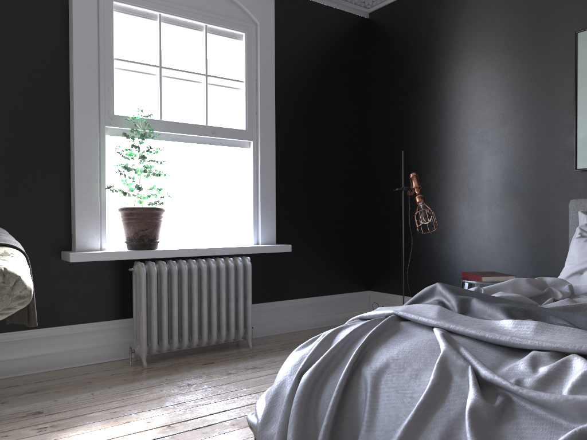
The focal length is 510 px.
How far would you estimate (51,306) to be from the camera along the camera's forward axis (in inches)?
154

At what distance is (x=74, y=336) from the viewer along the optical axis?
4.00 meters

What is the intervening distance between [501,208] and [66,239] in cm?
368

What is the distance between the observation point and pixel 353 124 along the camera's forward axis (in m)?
5.73

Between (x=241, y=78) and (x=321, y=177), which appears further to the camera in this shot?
(x=321, y=177)

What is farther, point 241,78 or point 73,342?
point 241,78

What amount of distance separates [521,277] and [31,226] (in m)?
4.01

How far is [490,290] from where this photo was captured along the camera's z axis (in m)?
2.76

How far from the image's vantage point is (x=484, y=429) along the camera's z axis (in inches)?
60.7

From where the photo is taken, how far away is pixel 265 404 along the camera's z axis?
239cm

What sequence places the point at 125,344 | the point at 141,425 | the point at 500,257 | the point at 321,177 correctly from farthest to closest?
the point at 321,177
the point at 500,257
the point at 125,344
the point at 141,425

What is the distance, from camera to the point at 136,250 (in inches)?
159

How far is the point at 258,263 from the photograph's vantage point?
16.4 feet

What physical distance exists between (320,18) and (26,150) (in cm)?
326

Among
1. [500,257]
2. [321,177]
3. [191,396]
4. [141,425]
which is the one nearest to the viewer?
[141,425]

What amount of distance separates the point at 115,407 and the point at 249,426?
1.03m

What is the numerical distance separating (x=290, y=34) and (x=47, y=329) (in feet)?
11.7

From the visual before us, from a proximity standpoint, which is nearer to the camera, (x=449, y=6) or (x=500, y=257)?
(x=500, y=257)

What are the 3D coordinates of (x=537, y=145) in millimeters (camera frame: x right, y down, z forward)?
(2043, -705, 4248)

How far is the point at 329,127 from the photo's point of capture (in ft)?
18.1

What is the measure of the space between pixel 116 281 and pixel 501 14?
406 cm

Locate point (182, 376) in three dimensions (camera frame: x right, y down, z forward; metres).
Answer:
(-0.81, 1.08, 3.73)

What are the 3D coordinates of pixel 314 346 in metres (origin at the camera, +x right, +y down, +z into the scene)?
(0.10, 0.53, 2.30)
